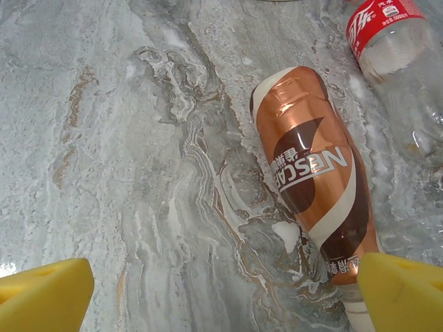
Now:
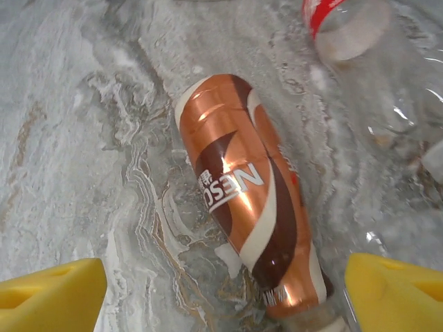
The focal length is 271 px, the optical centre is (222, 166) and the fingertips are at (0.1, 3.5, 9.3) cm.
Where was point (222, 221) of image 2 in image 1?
[299, 196]
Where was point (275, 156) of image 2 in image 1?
[352, 145]
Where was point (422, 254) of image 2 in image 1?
out of view
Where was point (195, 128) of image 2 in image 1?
[280, 110]
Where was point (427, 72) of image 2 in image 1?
out of view
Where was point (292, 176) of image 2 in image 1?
[362, 164]
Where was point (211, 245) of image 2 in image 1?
[268, 221]
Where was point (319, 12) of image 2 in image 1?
[370, 28]
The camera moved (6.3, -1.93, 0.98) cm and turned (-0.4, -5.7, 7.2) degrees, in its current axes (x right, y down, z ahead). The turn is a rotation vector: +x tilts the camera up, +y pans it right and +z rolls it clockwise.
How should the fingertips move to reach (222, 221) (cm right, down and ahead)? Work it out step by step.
Match in image 1: (299, 196)
Lens distortion: small
Without the rotation = (299, 196) rotated by (0.4, 5.7, -7.2) degrees = (332, 183)
Disparity in x = 332 − 222 = 110 px
Pixels from centre = 332 − 222 = 110 px
Depth = (focal length × move right − pixels from centre × move ahead) ÷ disparity = (271 × 6.3 − 110 × 0.98) ÷ 110 = (1707.3 − 107.8) ÷ 110 = 1599.5 ÷ 110 = 14.5 cm
Right of the camera = (x − centre x) × depth ÷ focal length = (222 − 222) × 14.5 ÷ 271 = 0.0 cm
Down from the camera = (y − centre y) × depth ÷ focal length = (221 − 166) × 14.5 ÷ 271 = 2.9 cm
From the fingertips = (right, down, depth) − fingertips = (0.0, 2.9, 14.5) − (0.1, 3.5, 9.3) = (-0.1, -0.6, 5.2) cm
Between the fingers? no
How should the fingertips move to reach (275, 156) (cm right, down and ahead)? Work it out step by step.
Match in image 1: (352, 145)
Lens distortion: small
Without the rotation = (352, 145) rotated by (0.4, 5.7, -7.2) degrees = (383, 123)
Disparity in x = 383 − 275 = 108 px
Pixels from centre = 383 − 222 = 161 px
Depth = (focal length × move right − pixels from centre × move ahead) ÷ disparity = (271 × 6.3 − 161 × 0.98) ÷ 108 = (1707.3 − 157.78) ÷ 108 = 1549.52 ÷ 108 = 14.3 cm
Right of the camera = (x − centre x) × depth ÷ focal length = (275 − 222) × 14.3 ÷ 271 = 2.8 cm
Down from the camera = (y − centre y) × depth ÷ focal length = (156 − 166) × 14.3 ÷ 271 = -0.5 cm
From the fingertips = (right, down, depth) − fingertips = (2.8, -0.5, 14.3) − (0.1, 3.5, 9.3) = (2.7, -4.0, 5.0) cm
Between the fingers? no
